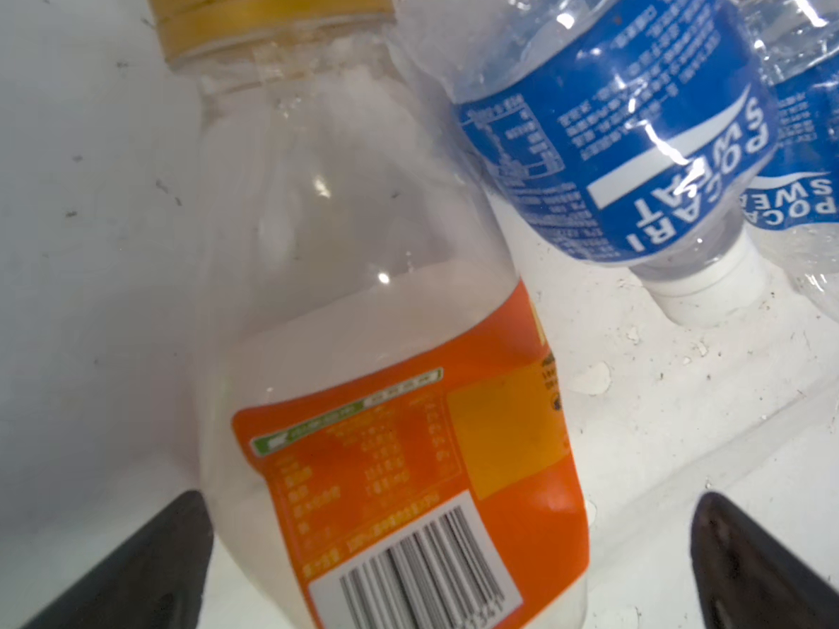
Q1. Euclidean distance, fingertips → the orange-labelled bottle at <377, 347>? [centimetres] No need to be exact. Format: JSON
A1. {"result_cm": 4}

